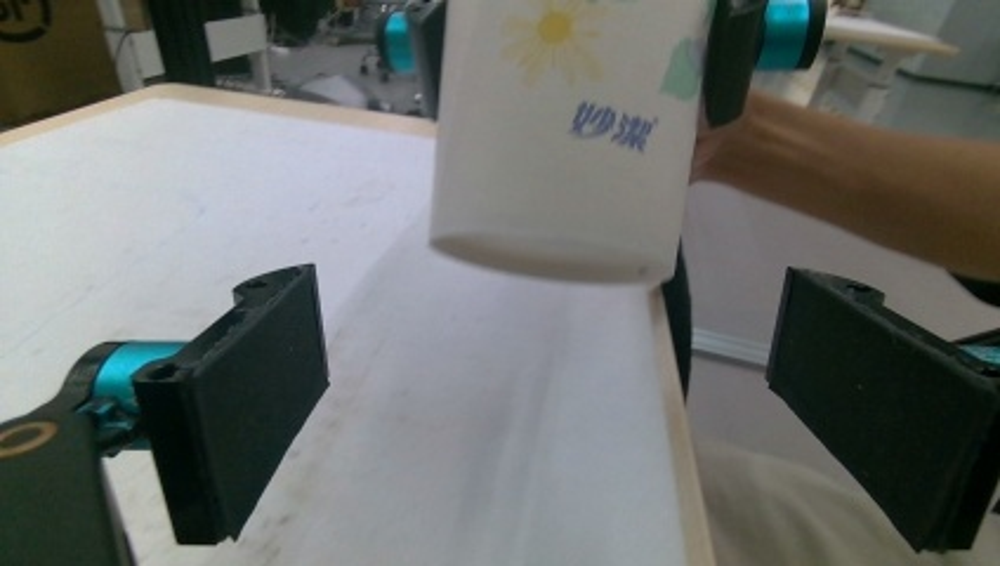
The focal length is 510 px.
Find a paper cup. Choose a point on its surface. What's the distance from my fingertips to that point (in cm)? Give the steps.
Where the fingertips would meet: pixel (543, 316), depth: about 11.4 cm
Paper cup: pixel (571, 86), depth: about 8.8 cm
Forward = object depth - fingertip depth = 8.8 - 11.4 = -2.6 cm
Right of the fingertips: about 0.3 cm
Down from the fingertips: about -4.1 cm
Straight-line distance = sqrt(forward^2 + right^2 + down^2) = sqrt((-2.6)^2 + 0.3^2 + (-4.1)^2) = 4.9 cm
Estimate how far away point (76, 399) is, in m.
0.07
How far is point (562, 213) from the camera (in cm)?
9.1
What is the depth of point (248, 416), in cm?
7.0
